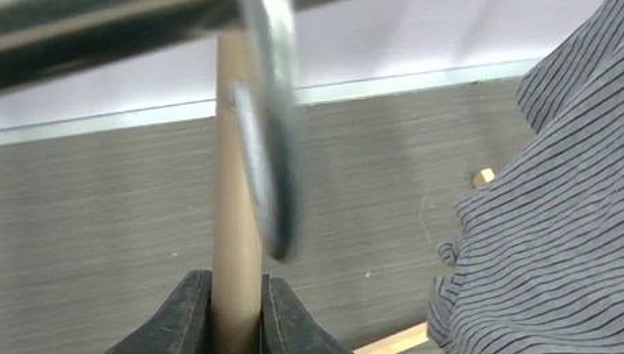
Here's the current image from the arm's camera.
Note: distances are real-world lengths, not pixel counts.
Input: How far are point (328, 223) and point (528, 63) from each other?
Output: 35.2cm
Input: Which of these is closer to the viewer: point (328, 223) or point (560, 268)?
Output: point (560, 268)
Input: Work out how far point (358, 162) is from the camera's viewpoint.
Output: 68.6cm
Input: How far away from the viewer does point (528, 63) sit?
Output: 79.2cm
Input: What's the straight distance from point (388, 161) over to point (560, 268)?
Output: 40.1cm
